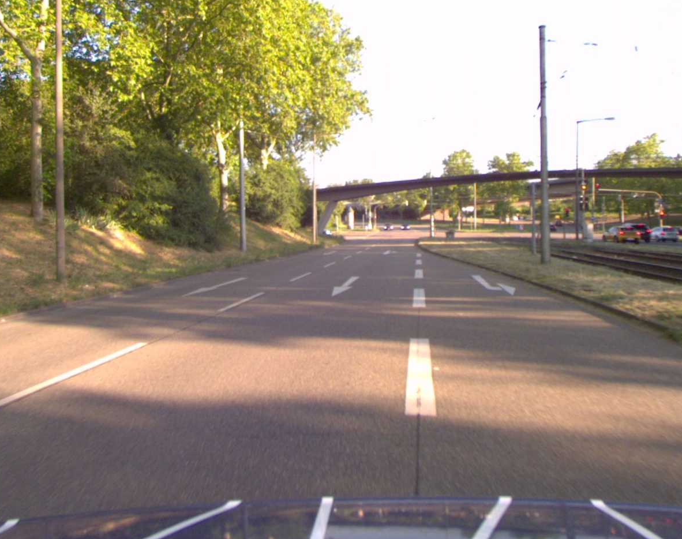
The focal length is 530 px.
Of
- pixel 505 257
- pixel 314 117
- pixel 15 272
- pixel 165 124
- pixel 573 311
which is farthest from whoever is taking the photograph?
pixel 314 117

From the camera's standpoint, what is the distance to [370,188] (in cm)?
5787

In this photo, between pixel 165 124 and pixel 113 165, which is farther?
pixel 165 124

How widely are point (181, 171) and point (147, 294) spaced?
12.8 meters

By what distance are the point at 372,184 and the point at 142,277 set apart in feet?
137

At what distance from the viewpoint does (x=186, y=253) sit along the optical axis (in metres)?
24.8

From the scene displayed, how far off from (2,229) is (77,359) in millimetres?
12494

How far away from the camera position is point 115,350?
7.79 meters

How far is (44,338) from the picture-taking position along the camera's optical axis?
8768 mm

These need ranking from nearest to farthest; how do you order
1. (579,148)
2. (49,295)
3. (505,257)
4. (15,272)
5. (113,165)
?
(49,295) < (15,272) < (113,165) < (505,257) < (579,148)

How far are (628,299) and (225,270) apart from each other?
14.9 m

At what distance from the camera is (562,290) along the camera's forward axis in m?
12.3

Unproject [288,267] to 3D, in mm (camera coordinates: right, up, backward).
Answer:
(-2356, 148, -23091)

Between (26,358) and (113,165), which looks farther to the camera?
(113,165)

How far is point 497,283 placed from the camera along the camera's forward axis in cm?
1557

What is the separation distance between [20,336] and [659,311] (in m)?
10.9

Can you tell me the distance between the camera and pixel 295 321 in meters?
9.80

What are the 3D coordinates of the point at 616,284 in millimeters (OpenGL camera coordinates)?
(6684, -321, -13010)

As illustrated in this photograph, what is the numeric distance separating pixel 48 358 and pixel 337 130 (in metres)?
43.5

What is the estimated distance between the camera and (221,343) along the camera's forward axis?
810cm

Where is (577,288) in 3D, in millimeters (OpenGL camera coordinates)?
(5452, -394, -12350)

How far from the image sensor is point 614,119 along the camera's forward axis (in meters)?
42.3

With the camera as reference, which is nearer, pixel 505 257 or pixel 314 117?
pixel 505 257
